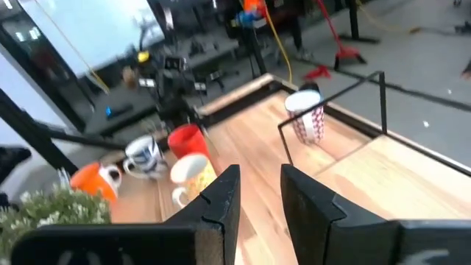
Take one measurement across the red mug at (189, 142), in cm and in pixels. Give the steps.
Physical size ~ 8.9 cm
Opposite edges: (170, 149), (205, 138)
Size in the image = sqrt((205 - 170)**2 + (149 - 138)**2) = 37 px
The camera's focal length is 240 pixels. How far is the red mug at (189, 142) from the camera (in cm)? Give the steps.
Distance from the camera = focal length * physical size / size in the image = 240 * 8.9 / 37 = 57.7 cm
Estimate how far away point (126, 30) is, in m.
2.362
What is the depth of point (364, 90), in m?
1.849
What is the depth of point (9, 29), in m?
2.074
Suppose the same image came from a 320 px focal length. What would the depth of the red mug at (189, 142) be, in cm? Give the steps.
Distance from the camera = focal length * physical size / size in the image = 320 * 8.9 / 37 = 77.0 cm
